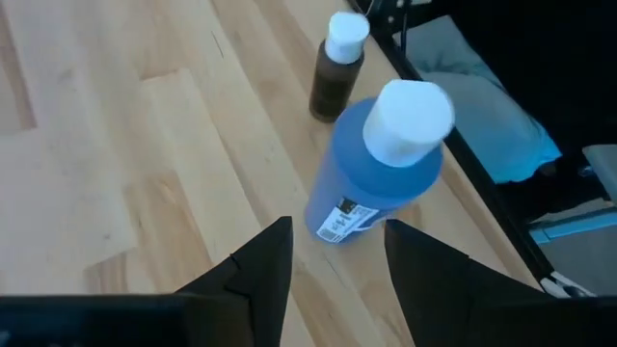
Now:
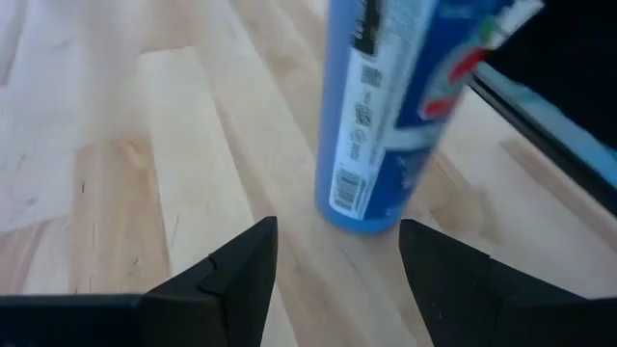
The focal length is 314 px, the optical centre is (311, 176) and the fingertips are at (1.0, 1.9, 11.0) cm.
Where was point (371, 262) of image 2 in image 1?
[347, 269]
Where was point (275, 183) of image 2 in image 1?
[276, 208]
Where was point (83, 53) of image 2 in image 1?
[89, 84]
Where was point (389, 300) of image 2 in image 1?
[360, 298]
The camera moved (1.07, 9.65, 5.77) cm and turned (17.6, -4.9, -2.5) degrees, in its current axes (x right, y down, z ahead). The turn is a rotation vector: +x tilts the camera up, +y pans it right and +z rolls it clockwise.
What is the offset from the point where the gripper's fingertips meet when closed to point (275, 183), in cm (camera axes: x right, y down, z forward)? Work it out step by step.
Match in image 1: (276, 208)
Lens distortion: small
Without the rotation = (276, 208) rotated by (-17.6, 4.9, 2.5) degrees = (298, 310)
Parallax in y = 310 − 183 = 127 px
Pixels from centre = 310 − 176 = 134 px
Depth = (focal length × move down − pixels from centre × move ahead) ÷ parallax = (314 × 9.65 − 134 × 5.77) ÷ 127 = (3030.1 − 773.18) ÷ 127 = 2256.92 ÷ 127 = 17.8 cm
Right of the camera = (x − centre x) × depth ÷ focal length = (275 − 311) × 17.8 ÷ 314 = -2.0 cm
Down from the camera = (y − centre y) × depth ÷ focal length = (183 − 176) × 17.8 ÷ 314 = 0.4 cm
From the fingertips = (right, down, depth) − fingertips = (-2.0, 0.4, 17.8) − (1.0, 1.9, 11.0) = (-3.0, -1.5, 6.8) cm
Would closing now pinch that exact spot? no
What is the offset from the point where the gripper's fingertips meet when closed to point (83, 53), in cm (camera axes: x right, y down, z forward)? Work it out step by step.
Match in image 1: (89, 84)
Lens distortion: small
Without the rotation = (89, 84) rotated by (-17.6, 4.9, 2.5) degrees = (137, 177)
Parallax in y = 177 − 53 = 124 px
Pixels from centre = 177 − 176 = 1 px
Depth = (focal length × move down − pixels from centre × move ahead) ÷ parallax = (314 × 9.65 − 1 × 5.77) ÷ 124 = (3030.1 − 5.77) ÷ 124 = 3024.33 ÷ 124 = 24.4 cm
Right of the camera ≈ -18.0 cm
Down from the camera ≈ -9.7 cm
From the fingertips = (right, down, depth) − fingertips = (-18.0, -9.7, 24.4) − (1.0, 1.9, 11.0) = (-19.0, -11.6, 13.4) cm
Would closing now pinch that exact spot? no
